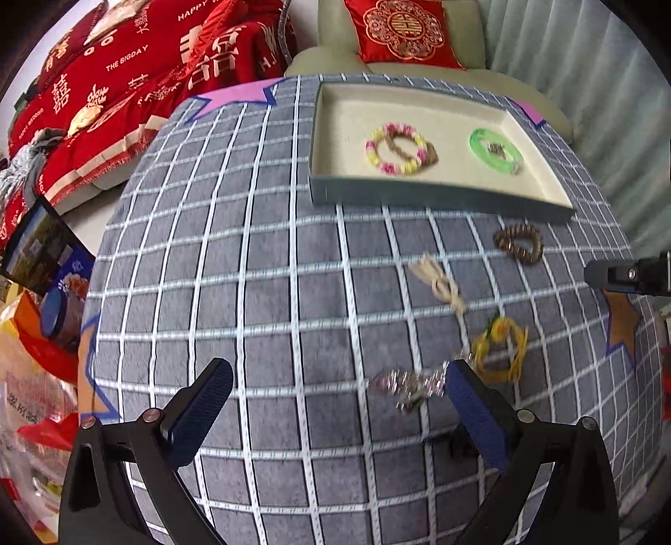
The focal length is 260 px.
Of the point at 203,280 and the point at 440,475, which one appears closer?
the point at 440,475

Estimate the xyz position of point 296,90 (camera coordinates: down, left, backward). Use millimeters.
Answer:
(-311, 67, -319)

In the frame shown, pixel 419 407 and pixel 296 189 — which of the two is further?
pixel 296 189

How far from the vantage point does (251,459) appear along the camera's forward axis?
13.6 cm

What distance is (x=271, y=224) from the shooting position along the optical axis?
0.678 ft

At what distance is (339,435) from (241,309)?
0.109 meters

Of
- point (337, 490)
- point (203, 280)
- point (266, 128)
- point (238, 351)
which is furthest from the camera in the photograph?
point (266, 128)

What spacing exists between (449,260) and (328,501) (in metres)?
0.199

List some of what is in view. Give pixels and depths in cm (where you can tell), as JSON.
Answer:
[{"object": "green bangle", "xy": [495, 151]}, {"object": "pink-and-yellow bead bracelet", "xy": [399, 148]}, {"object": "shallow cream-lined tray", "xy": [440, 195], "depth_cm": 19.6}, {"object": "silvery-pink chain", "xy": [405, 384]}, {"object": "yellow bracelet", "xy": [501, 348]}, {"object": "brown bead bracelet", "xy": [520, 243]}]

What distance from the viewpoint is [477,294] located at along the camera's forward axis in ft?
0.595

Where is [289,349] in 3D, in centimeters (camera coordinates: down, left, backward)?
(4.2, 3.2, -16.6)

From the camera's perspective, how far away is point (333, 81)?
267mm

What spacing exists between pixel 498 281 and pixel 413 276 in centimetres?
7.7

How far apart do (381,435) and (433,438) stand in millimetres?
35

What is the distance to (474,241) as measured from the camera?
0.202 metres

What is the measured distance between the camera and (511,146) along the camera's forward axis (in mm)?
251

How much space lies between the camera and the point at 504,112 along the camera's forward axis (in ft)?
0.890

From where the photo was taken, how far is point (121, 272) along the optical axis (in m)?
0.187
